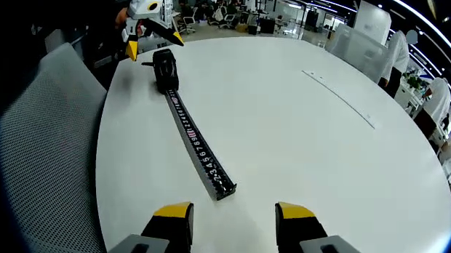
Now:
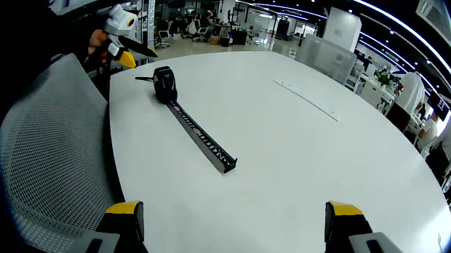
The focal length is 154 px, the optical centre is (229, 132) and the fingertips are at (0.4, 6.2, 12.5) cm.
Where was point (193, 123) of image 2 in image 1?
[189, 121]
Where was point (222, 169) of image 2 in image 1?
[214, 195]
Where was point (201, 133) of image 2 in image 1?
[196, 136]
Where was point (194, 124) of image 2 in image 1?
[190, 123]
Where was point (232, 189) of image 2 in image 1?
[226, 222]
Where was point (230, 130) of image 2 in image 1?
[238, 133]
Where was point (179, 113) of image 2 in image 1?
[176, 106]
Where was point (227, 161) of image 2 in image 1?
[223, 185]
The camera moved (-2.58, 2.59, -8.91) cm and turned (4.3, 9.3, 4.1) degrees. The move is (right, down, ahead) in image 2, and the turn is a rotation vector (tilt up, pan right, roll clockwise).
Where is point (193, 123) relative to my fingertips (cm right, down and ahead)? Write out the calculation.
Same point in image 1: (189, 121)
Lens distortion: small
With the camera's turn undone = (189, 121) rotated by (-4.3, -9.3, -4.1) degrees = (161, 136)
Disparity in x = 161 − 193 = -32 px
Pixels from centre = 161 − 229 = -68 px
Depth = (focal length × move right − pixels from centre × move ahead) ÷ disparity = (154 × (-2.58) − (-68) × (-8.91)) ÷ (-32) = (-397.32 − 605.88) ÷ (-32) = -1003.2 ÷ (-32) = 31.4 cm
Right of the camera ≈ -7.5 cm
Down from the camera ≈ -1.9 cm
Offset = (right, down, depth) − fingertips = (-7.5, -1.9, 31.4) − (0.4, 6.2, 12.5) = (-7.9, -8.1, 18.9) cm
Between the fingers? no
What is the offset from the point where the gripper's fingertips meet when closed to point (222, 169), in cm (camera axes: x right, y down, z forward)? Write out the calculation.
Same point in image 1: (214, 195)
Lens distortion: small
With the camera's turn undone = (214, 195) rotated by (-4.3, -9.3, -4.1) degrees = (192, 213)
Disparity in y = 213 − 169 = 44 px
Pixels from centre = 213 − 132 = 81 px
Depth = (focal length × move down − pixels from centre × move ahead) ÷ disparity = (154 × 2.59 − 81 × (-8.91)) ÷ 44 = (398.86 − (-721.71)) ÷ 44 = 1120.57 ÷ 44 = 25.5 cm
Right of the camera ≈ -1.2 cm
Down from the camera ≈ 6.3 cm
Offset = (right, down, depth) − fingertips = (-1.2, 6.3, 25.5) − (0.4, 6.2, 12.5) = (-1.6, 0.1, 13.0) cm
Between the fingers? no
